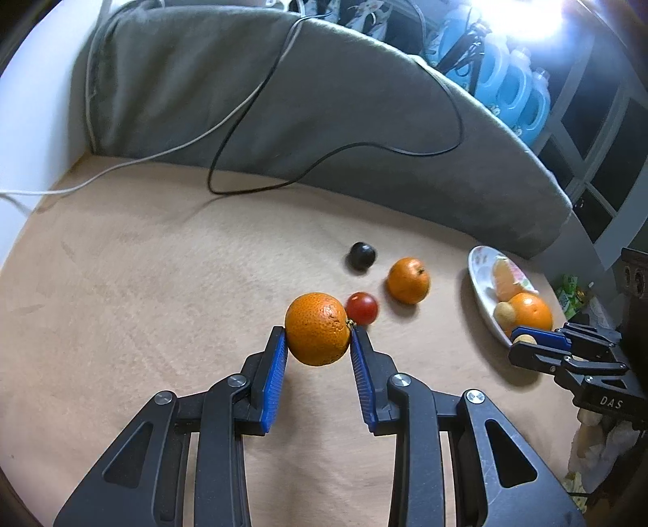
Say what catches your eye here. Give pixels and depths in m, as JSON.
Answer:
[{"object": "flowered plate", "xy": [482, 300], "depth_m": 0.213}, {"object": "cherry tomato", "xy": [361, 308], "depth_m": 0.175}, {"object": "loose mandarin", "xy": [408, 280], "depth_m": 0.199}, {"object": "dark fruit", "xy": [361, 256], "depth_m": 0.215}, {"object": "tan table", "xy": [142, 292], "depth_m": 0.138}]

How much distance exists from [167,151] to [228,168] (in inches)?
3.13

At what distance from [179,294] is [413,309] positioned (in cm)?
19.3

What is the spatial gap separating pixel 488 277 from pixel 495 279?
0.025 meters

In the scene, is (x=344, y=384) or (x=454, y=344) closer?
(x=344, y=384)

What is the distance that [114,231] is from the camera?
154 millimetres

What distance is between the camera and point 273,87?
0.642ft

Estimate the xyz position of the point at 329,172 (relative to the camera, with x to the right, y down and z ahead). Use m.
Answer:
(0.011, -0.114, 0.278)

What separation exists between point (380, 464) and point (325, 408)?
54mm

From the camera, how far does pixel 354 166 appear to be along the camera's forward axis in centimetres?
27.4

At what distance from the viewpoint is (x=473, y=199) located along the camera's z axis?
31.3cm

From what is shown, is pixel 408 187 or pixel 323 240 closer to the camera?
pixel 323 240

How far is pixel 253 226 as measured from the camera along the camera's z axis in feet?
0.698

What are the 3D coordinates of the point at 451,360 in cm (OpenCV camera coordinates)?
(11.8, 8.1, 19.0)

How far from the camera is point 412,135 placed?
24.1cm

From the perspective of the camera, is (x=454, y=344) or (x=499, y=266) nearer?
(x=454, y=344)

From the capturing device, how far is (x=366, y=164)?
0.272 metres

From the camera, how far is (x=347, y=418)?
13.5 centimetres
